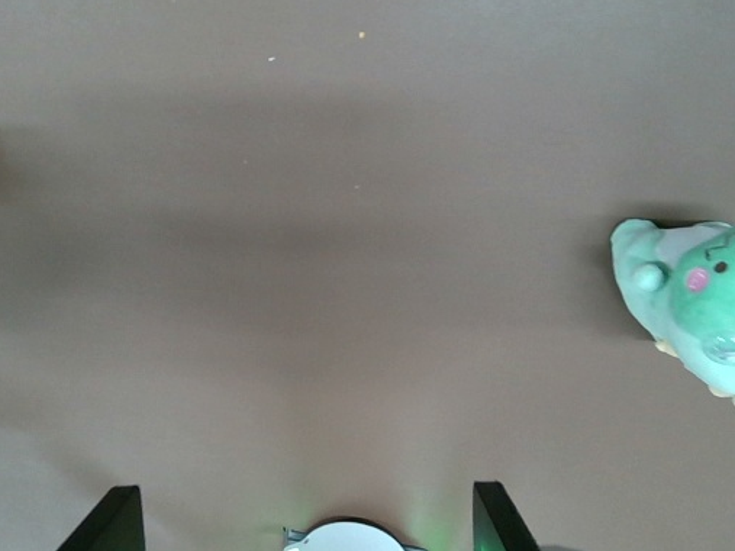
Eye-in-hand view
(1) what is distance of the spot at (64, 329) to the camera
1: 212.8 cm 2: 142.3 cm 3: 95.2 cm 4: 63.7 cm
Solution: 4
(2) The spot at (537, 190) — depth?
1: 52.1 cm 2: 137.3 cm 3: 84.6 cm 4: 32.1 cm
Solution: 1
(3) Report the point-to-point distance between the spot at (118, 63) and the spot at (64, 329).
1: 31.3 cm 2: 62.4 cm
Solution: 1
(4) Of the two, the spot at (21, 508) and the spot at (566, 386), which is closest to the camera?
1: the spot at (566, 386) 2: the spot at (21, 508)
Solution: 1
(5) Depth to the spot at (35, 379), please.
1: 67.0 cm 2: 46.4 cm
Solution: 1
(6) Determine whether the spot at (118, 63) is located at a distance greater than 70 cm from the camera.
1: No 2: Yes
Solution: 1
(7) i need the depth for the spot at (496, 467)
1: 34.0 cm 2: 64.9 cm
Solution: 2
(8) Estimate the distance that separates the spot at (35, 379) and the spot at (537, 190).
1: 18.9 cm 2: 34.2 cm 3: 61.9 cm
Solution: 3
